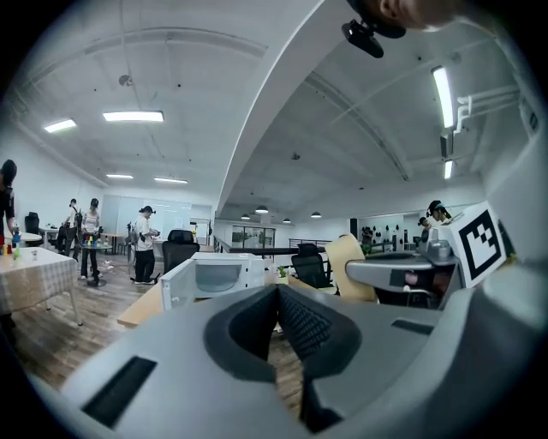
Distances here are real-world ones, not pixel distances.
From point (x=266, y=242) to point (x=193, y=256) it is 5402 mm.
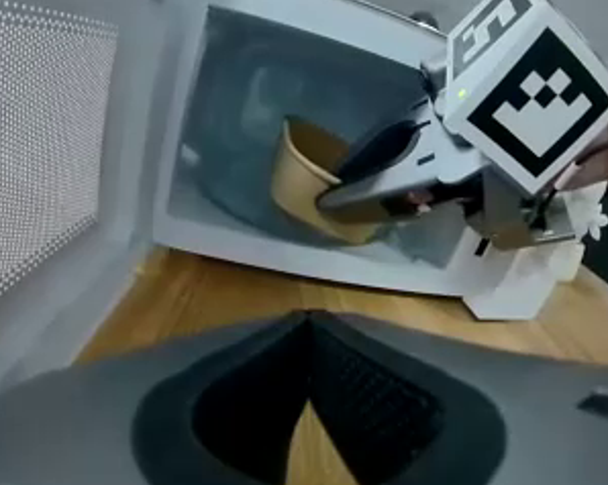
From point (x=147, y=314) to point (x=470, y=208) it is 233 mm.
